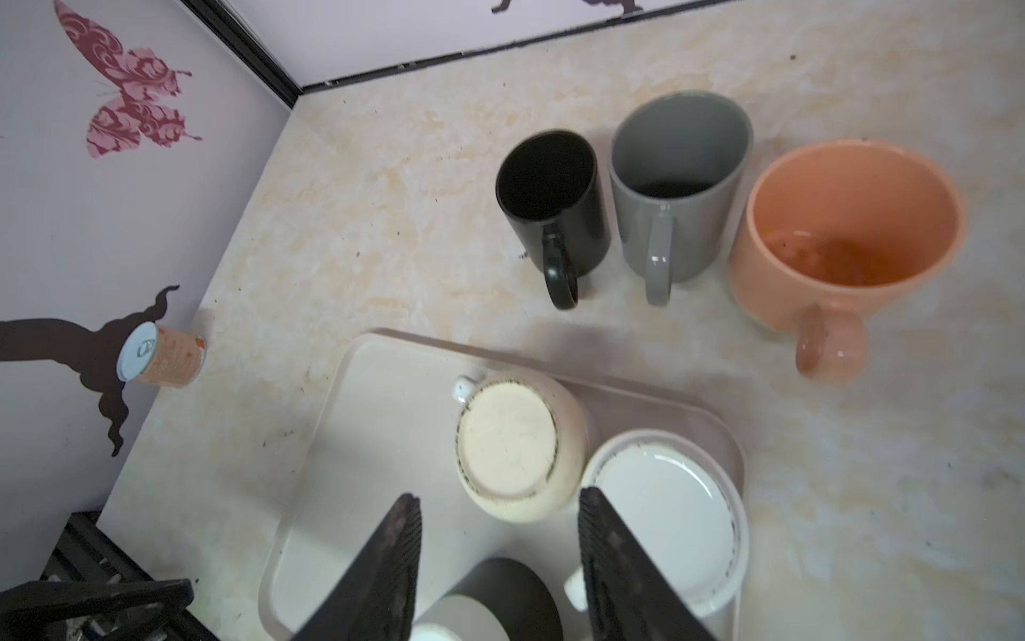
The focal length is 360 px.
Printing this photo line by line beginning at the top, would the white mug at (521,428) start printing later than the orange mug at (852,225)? Yes.
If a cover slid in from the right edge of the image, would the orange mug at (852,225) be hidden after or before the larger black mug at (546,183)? Before.
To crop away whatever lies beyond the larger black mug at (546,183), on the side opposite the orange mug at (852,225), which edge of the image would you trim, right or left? Left.
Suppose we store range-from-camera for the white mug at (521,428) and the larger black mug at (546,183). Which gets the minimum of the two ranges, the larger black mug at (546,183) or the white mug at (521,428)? The white mug.
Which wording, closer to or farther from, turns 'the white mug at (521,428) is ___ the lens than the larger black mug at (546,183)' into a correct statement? Closer to.
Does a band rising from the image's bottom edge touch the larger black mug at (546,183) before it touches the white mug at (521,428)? No.
